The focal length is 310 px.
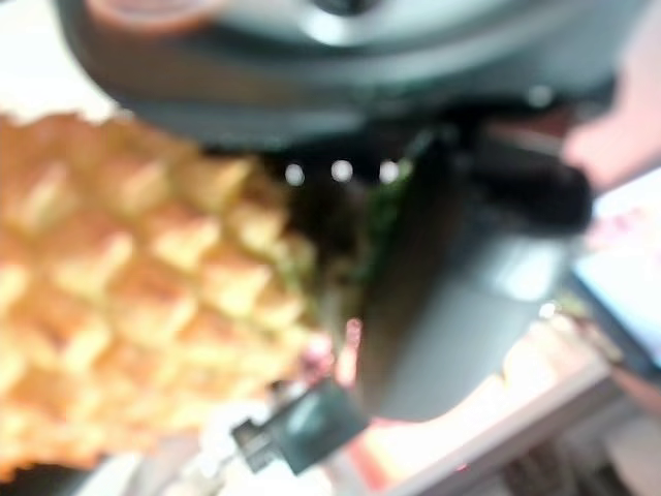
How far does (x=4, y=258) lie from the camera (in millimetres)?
65

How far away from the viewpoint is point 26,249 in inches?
2.63

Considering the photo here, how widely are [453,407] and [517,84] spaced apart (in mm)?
77

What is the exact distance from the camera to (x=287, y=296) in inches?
3.25

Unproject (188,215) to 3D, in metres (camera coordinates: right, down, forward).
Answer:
(-0.036, -0.010, 0.072)

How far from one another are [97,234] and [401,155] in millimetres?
68

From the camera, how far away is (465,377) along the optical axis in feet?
0.24

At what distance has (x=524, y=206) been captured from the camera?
4.8cm

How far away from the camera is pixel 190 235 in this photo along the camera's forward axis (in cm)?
7.2

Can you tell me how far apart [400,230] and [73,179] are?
7.3 centimetres

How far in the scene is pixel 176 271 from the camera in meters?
0.07

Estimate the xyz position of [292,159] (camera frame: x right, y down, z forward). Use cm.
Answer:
(-1.4, -2.6, 8.1)

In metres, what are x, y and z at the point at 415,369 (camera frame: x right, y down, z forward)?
(0.017, 0.026, 0.074)

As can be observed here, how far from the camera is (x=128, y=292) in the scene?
70 millimetres

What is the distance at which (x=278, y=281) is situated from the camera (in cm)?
8.1

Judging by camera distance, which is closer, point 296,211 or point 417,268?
point 417,268

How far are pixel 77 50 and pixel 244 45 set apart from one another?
2.4 cm

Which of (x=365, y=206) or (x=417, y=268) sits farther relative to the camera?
(x=365, y=206)

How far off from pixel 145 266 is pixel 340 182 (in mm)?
52

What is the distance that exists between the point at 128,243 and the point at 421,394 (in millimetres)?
79
